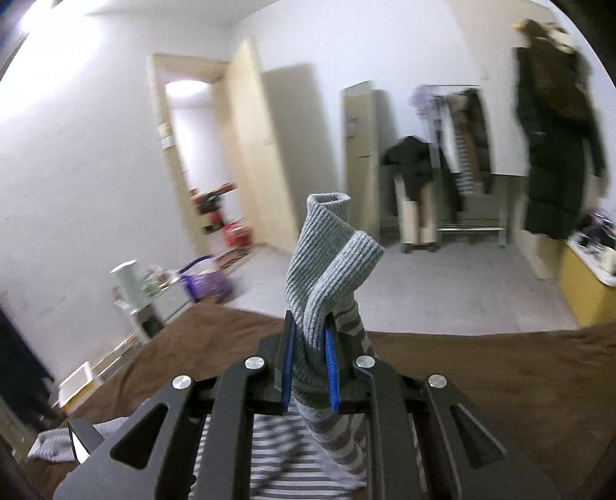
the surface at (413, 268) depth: 1.5 m
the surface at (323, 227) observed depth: 0.1 m
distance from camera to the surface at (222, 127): 2.1 m
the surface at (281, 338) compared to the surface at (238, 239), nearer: the surface at (281, 338)
